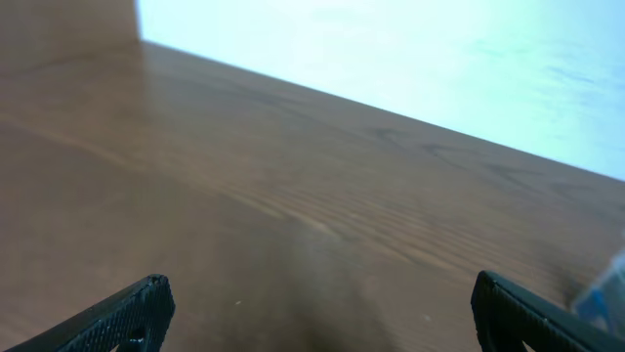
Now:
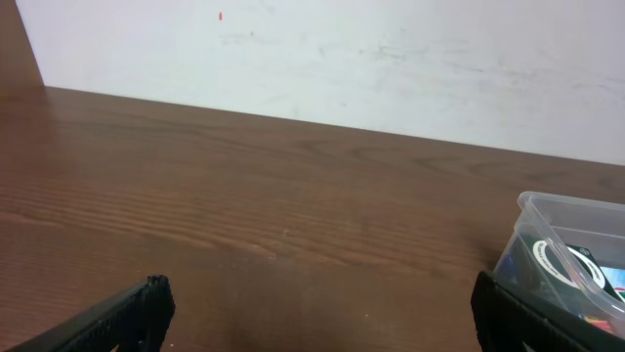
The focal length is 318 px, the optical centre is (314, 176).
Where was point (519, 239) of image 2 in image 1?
[617, 277]
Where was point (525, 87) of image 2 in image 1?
out of view
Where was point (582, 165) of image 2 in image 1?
out of view
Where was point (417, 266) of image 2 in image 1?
hidden
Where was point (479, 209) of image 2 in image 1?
[560, 233]
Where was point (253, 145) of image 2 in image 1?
[325, 124]
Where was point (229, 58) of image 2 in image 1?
[316, 33]
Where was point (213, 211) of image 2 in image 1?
[283, 183]
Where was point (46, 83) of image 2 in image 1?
[142, 38]
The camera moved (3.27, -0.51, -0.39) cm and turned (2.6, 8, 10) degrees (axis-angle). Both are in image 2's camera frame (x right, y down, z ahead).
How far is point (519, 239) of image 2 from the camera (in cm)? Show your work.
Match in image 1: (617, 277)
Lens distortion: small
With the camera's turn undone = (617, 277) rotated by (-2.6, -8, -10) degrees = (557, 235)
Shift in x = 557 − 519 = 38 px
Pixels from centre = 557 − 314 = 243 px
Depth = (focal length × move right − pixels from centre × move ahead) ÷ shift = (318 × 3.27 − 243 × (-0.39)) ÷ 38 = (1039.86 − (-94.77)) ÷ 38 = 1134.63 ÷ 38 = 29.9 cm
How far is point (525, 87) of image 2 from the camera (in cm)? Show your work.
Match in image 1: out of view, so can't triangulate
Depth ≈ 54.9 cm
